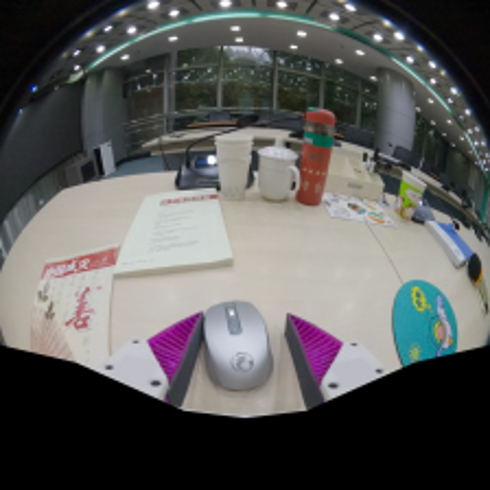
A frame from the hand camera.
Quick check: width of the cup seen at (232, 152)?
~5.9 cm

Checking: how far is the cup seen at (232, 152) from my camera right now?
~34.5 cm

